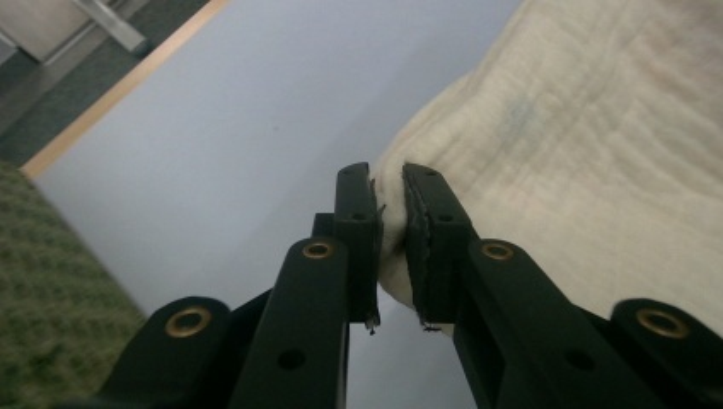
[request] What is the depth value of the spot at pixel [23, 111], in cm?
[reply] ~122.2 cm
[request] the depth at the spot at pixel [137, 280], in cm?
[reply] ~24.6 cm
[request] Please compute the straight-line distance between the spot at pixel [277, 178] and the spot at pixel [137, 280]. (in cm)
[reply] ~11.5 cm
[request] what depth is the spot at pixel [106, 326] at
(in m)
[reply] ~0.198 m
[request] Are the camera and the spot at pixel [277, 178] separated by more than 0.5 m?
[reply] no
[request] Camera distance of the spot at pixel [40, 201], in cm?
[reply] ~26.5 cm
